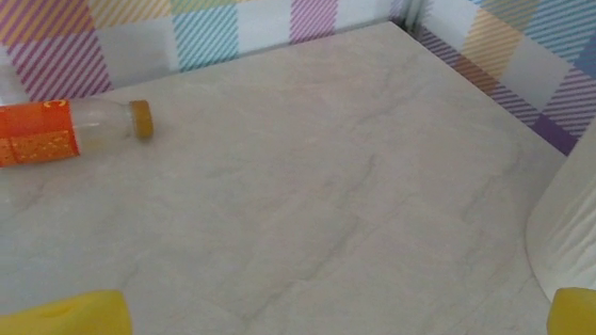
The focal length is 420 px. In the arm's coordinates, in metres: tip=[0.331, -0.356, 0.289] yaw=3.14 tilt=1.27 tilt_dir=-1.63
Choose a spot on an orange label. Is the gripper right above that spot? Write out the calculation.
Orange label: pixel (36, 130)
Spot straight below the gripper: below the picture
Gap right in the picture ≈ -0.249 m
Gap up in the picture ≈ 0.257 m
Picture right, in the arm's axes = (cos(yaw), sin(yaw)) = (cos(3.14), sin(3.14)) = (-1.000, 0.002)
Picture up, in the arm's axes = (-sin(yaw), cos(yaw)) = (-0.002, -1.000)
Move = gap right · picture right + gap up · picture up = -0.249 · (-1.000, 0.002) + 0.257 · (-0.002, -1.000) = (0.248, -0.257) m
New position = tip + move = (0.331, -0.356) + (0.248, -0.257) = (0.579, -0.613) m
Length of the move = √(0.248² + (-0.257)²) = 0.357 m
Lined up (within 0.02 m)? 0.357 ≥ 0.02, so no
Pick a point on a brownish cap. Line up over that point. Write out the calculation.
Brownish cap: pixel (143, 121)
Spot straight below the gripper: below the picture
Gap right in the picture ≈ -0.169 m
Gap up in the picture ≈ 0.306 m
Picture right, in the arm's axes = (cos(yaw), sin(yaw)) = (cos(3.14), sin(3.14)) = (-1.000, 0.002)
Picture up, in the arm's axes = (-sin(yaw), cos(yaw)) = (-0.002, -1.000)
Move = gap right · picture right + gap up · picture up = -0.169 · (-1.000, 0.002) + 0.306 · (-0.002, -1.000) = (0.168, -0.306) m
New position = tip + move = (0.331, -0.356) + (0.168, -0.306) = (0.499, -0.662) m
Length of the move = √(0.168² + (-0.306)²) = 0.349 m
Already lined up (within 0.02 m)? 0.349 ≥ 0.02, so no
